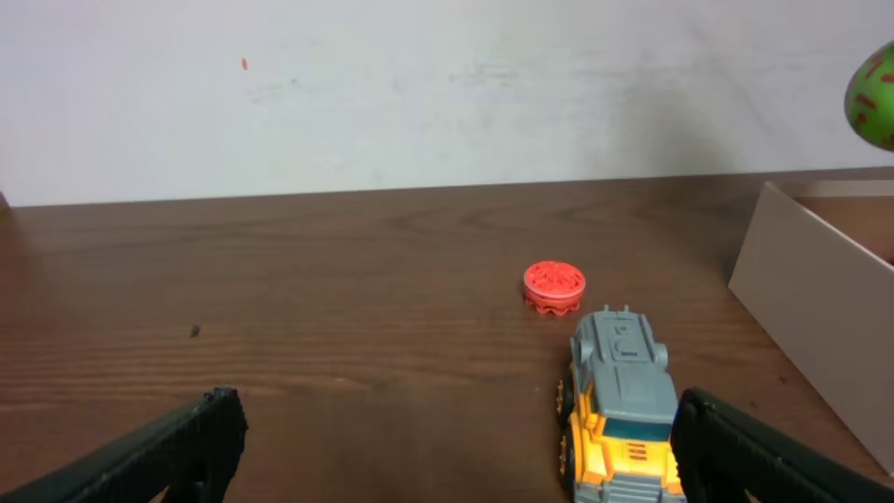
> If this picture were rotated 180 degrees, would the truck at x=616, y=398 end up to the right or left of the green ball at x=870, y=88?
right
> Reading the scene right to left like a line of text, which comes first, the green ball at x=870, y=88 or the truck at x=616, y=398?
the green ball
